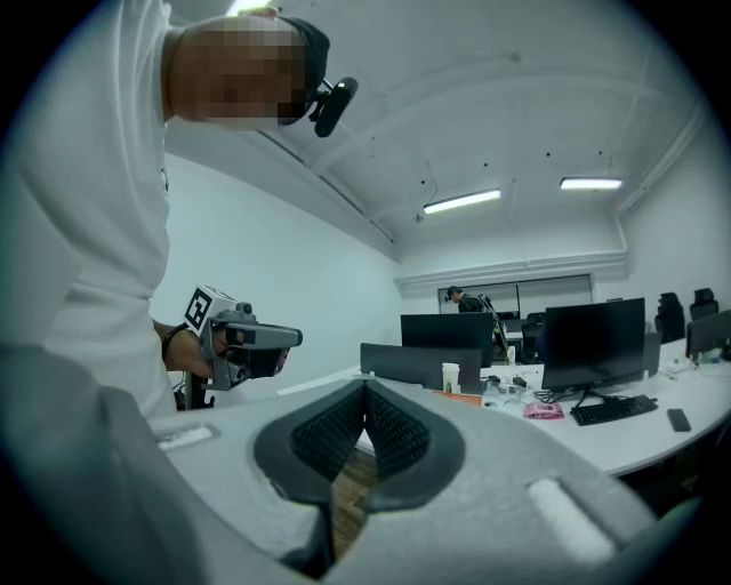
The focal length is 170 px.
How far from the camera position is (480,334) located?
0.985m

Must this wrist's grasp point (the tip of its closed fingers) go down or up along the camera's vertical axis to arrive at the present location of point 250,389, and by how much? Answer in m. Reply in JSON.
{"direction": "down", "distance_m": 0.809}

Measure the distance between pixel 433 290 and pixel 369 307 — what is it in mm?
1869

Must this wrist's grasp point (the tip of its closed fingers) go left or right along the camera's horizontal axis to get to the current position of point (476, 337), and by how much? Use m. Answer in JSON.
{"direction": "right", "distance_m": 0.711}

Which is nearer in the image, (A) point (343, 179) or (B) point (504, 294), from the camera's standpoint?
(A) point (343, 179)

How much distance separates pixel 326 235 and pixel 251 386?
2.061m

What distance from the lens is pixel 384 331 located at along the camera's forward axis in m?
3.296

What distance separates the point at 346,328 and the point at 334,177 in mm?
2565

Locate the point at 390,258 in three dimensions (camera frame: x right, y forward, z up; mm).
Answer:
(524, 4086, 831)

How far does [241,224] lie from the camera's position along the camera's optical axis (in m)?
1.390

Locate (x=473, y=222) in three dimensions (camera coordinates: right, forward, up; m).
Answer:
(2.388, 3.412, 1.617)

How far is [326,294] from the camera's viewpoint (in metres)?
2.220

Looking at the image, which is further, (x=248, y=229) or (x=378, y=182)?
(x=378, y=182)

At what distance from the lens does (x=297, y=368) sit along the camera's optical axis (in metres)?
1.696

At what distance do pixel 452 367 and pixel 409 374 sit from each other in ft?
1.090

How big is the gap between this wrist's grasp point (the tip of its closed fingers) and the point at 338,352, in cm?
229.2

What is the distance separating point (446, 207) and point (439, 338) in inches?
90.55

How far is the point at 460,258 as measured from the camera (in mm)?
3526

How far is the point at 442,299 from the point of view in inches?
155.92

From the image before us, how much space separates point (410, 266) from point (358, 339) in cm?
242.9

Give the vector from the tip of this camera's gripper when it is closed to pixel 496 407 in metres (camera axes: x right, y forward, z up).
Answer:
(0.640, 0.538, -0.512)

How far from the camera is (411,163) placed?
7.671ft

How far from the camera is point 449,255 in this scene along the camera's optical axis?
3.675 m

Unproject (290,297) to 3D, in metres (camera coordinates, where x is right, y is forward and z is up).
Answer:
(-0.840, 1.775, -0.047)

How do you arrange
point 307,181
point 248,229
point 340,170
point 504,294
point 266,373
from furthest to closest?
point 504,294 → point 340,170 → point 307,181 → point 248,229 → point 266,373

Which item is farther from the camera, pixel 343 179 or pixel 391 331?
pixel 391 331

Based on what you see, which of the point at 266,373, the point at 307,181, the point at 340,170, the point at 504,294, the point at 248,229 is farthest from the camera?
the point at 504,294
